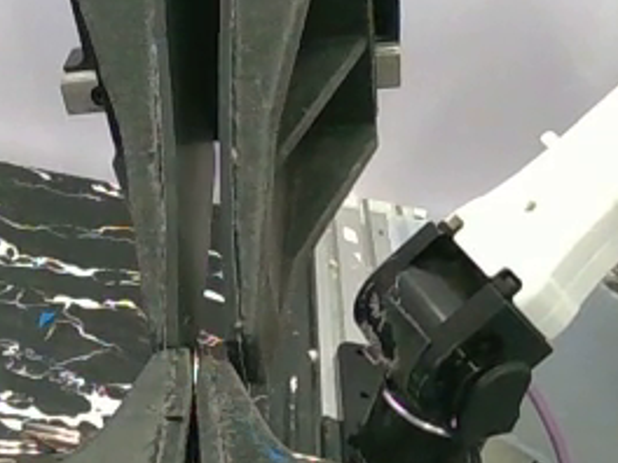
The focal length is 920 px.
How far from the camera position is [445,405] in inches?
17.85

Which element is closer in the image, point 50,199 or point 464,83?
point 50,199

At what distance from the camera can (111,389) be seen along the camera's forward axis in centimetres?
52.9

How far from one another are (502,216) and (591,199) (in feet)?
0.135

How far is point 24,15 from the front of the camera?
65.7 cm

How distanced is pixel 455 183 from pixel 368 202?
0.072 metres

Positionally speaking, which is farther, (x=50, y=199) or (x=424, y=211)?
(x=424, y=211)

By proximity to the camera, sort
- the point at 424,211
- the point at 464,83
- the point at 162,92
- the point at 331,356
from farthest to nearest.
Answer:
the point at 424,211
the point at 464,83
the point at 331,356
the point at 162,92

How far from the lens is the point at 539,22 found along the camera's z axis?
689mm

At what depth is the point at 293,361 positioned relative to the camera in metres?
0.601

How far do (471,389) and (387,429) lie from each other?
6.8 centimetres

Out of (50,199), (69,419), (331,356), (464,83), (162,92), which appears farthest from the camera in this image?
(464,83)

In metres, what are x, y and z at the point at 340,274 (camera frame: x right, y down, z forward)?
(0.022, 0.033, 0.692)

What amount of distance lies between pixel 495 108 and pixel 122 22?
60.2cm

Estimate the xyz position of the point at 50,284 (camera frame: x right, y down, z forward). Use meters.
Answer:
(-0.171, 0.035, 0.592)

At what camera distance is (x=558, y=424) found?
612 mm

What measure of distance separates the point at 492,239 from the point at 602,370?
270mm

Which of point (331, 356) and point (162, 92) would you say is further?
point (331, 356)

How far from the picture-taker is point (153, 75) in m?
0.156

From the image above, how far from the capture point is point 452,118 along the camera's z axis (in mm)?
735

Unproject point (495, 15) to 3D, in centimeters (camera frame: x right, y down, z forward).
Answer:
(13.3, -15.6, 68.6)

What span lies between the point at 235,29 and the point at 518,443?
0.481 meters

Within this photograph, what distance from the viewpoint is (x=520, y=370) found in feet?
1.464
